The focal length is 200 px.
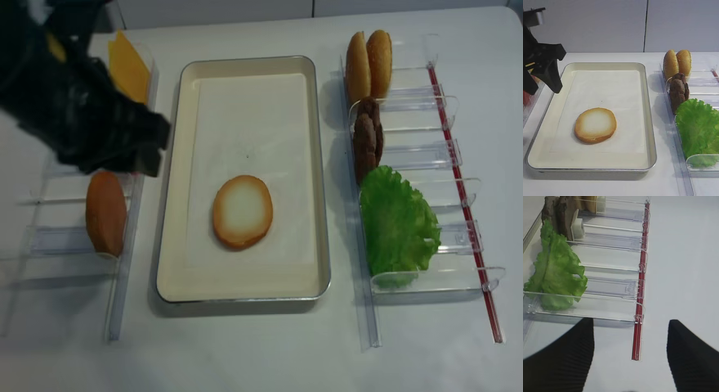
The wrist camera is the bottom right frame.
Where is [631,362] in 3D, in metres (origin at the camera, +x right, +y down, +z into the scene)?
(0.015, 0.093, 0.275)

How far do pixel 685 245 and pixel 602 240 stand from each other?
0.17m

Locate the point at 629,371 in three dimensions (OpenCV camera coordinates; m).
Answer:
(0.011, 0.103, 0.268)

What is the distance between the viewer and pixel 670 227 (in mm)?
443

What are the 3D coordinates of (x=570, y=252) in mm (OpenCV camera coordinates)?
(-77, -64, 315)

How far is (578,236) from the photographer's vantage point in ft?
1.30

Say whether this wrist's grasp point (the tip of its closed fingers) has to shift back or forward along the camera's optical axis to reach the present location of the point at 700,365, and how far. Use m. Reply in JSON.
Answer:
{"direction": "back", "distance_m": 0.053}

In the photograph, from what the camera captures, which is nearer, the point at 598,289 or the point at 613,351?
the point at 613,351

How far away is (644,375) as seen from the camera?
0.27 m

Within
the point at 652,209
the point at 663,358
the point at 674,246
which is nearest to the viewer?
the point at 663,358

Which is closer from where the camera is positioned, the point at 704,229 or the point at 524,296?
the point at 524,296

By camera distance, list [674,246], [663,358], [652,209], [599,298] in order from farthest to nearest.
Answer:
[652,209]
[674,246]
[599,298]
[663,358]

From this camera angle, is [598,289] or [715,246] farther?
[715,246]

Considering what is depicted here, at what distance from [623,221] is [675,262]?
159 millimetres

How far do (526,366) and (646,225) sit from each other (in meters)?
0.41

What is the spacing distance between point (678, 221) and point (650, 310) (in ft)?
0.83

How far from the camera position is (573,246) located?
0.40m

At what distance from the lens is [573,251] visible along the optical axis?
1.273ft

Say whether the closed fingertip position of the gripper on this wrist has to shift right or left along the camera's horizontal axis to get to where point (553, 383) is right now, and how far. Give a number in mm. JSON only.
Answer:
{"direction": "left", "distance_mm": 28}

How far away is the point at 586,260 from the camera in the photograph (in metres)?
0.38

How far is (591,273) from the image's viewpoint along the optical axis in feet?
1.19

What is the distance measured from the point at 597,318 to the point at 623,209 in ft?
0.96

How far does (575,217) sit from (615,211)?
0.12 m

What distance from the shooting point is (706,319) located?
1.028 feet

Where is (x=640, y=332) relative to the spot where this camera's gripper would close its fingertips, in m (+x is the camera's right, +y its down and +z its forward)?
(0.022, 0.036, 0.173)

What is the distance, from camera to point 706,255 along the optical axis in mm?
398

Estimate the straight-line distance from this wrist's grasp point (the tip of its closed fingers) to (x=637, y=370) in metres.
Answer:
0.17
